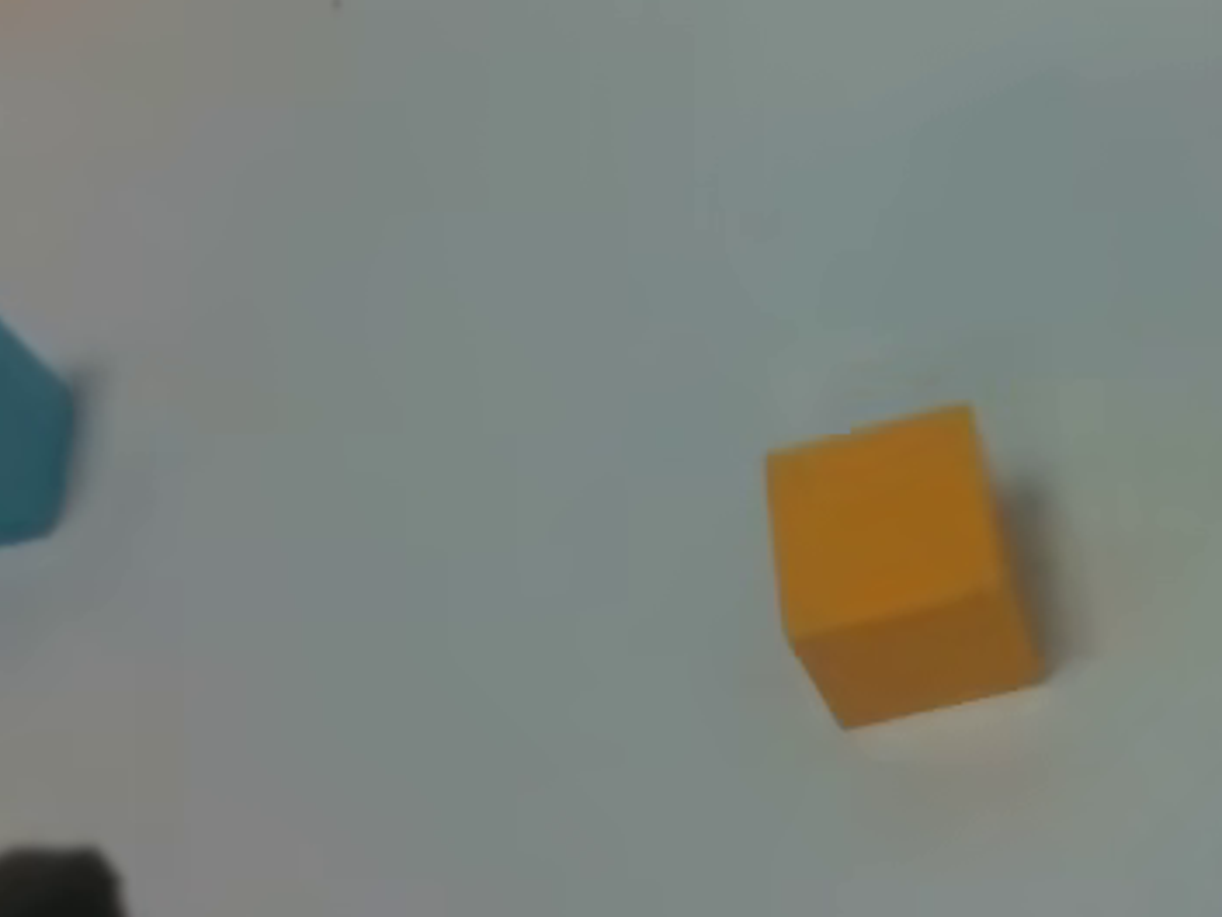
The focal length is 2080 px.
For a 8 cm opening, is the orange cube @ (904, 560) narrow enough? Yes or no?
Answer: yes
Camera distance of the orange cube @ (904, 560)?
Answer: roughly 32.3 cm
